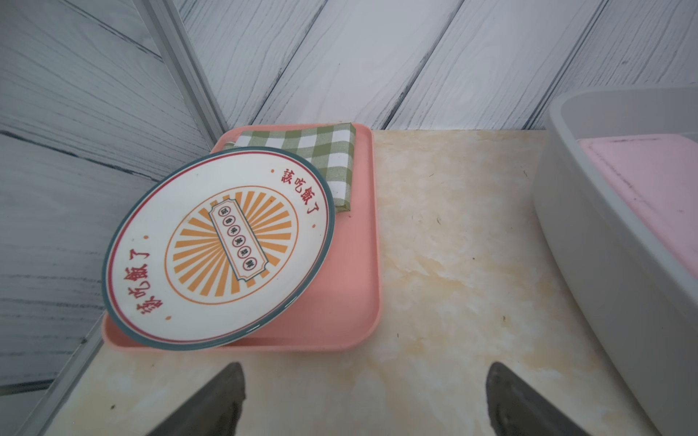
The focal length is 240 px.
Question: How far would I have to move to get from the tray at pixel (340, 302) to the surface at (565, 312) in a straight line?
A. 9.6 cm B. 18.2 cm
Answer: B.

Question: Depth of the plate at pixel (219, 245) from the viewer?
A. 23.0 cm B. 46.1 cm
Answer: A.

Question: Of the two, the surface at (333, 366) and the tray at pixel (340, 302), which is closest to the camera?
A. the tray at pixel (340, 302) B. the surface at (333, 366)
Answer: B.

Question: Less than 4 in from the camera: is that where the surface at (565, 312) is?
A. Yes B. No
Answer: B.

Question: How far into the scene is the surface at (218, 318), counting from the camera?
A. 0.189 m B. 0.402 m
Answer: A.

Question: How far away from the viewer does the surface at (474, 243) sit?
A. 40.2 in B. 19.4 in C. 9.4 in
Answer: C.

